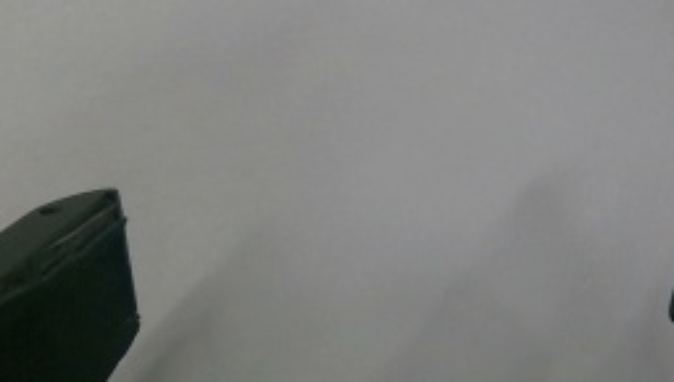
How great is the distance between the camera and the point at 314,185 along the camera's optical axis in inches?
5.22

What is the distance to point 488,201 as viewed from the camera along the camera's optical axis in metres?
0.131

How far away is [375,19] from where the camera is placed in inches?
6.07

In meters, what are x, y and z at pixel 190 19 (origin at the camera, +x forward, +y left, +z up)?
(0.153, 0.038, 0.044)

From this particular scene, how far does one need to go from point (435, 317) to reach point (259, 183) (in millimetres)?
50

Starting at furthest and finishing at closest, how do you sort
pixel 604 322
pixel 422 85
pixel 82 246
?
pixel 422 85
pixel 604 322
pixel 82 246

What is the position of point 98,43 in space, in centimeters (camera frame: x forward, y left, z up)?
(14.9, 6.0, 3.7)

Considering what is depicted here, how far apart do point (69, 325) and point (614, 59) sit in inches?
5.59

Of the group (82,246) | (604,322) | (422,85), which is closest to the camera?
(82,246)

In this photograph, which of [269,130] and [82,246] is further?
[269,130]

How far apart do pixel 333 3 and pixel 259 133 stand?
4.4cm

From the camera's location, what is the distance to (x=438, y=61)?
0.487 ft

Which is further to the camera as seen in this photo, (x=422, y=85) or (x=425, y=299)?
(x=422, y=85)

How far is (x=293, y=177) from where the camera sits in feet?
0.438

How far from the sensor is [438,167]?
135mm

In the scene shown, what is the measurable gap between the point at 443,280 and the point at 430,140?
35mm

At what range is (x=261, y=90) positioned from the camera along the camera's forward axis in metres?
0.144

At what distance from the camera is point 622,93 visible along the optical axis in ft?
0.476

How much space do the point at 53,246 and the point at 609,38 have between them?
14.3cm

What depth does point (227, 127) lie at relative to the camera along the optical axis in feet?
0.456

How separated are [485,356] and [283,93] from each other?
7.8 cm

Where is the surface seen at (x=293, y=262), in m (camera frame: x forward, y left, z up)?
(0.124, 0.009, -0.016)
